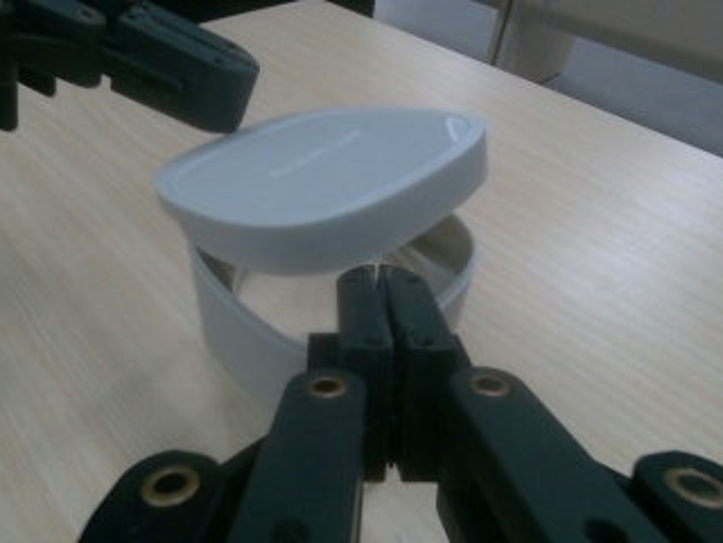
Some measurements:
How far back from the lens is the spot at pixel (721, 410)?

~24.3 cm

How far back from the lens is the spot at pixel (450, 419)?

~7.1 cm

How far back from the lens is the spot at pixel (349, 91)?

~43.1 cm

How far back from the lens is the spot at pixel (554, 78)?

~193.3 cm

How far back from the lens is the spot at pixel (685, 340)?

~27.2 cm

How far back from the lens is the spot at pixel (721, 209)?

~36.1 cm

